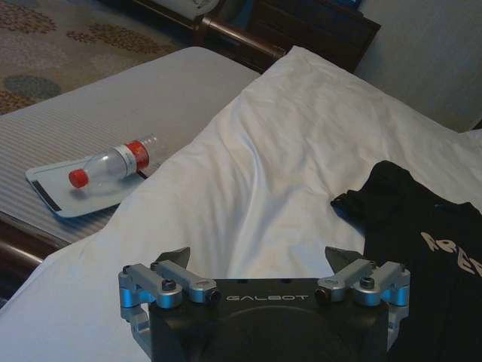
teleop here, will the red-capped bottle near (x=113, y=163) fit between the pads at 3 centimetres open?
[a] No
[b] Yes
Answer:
[a]
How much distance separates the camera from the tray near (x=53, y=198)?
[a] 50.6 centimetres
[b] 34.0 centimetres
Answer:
[a]
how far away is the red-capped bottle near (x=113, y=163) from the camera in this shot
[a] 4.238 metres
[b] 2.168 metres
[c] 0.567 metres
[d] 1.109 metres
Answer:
[c]
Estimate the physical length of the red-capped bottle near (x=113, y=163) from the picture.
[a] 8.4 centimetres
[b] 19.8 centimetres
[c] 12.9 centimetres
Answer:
[b]
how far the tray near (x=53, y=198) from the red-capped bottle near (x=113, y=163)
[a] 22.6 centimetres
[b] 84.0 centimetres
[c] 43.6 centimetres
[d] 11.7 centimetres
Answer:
[d]
